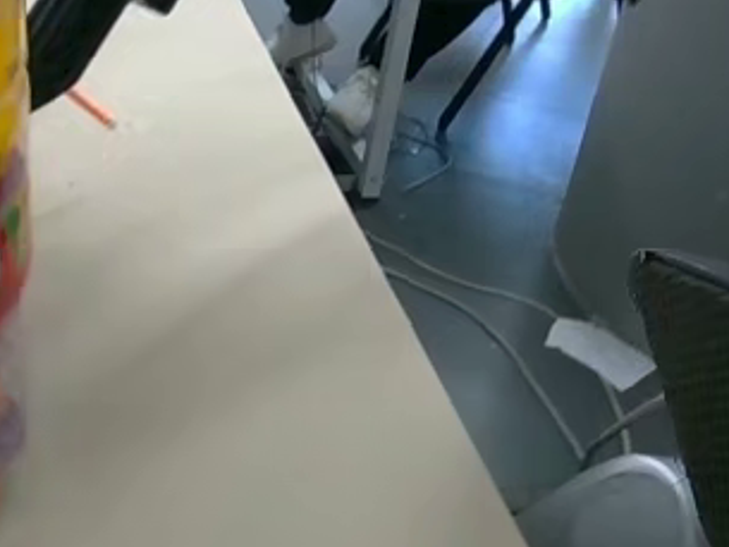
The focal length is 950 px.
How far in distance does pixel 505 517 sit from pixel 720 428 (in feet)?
0.68

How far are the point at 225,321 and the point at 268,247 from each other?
53 mm

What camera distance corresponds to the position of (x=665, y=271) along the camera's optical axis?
0.339ft

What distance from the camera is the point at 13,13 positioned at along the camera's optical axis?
7.31 inches

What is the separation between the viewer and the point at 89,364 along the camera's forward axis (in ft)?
1.03

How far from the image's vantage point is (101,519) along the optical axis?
262 millimetres

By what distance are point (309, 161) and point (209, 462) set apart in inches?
7.83

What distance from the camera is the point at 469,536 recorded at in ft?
0.91

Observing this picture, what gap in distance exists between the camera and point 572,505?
0.47 metres

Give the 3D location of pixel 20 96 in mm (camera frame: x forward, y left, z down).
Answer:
(197, 75, -39)

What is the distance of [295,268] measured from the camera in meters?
0.38

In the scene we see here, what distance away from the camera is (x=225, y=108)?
49.0 cm

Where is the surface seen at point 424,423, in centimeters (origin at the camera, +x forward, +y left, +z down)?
(31.6, -1.9, 4.9)

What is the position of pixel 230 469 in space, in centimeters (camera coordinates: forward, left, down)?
(28.6, 4.1, 5.9)

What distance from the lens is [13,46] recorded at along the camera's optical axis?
18.7 cm
